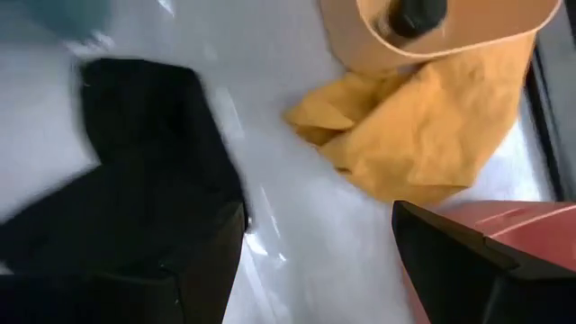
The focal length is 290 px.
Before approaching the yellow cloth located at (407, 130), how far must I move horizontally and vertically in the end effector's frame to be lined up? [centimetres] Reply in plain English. It's 11.0 cm right and 2.3 cm down.
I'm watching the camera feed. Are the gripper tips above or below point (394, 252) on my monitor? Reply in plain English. The gripper tips appear above point (394, 252) in the photo.
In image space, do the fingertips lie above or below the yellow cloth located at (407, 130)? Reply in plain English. The fingertips appear below the yellow cloth located at (407, 130) in the photo.
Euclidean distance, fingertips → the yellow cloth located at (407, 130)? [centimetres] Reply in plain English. 23.8 cm, roughly.
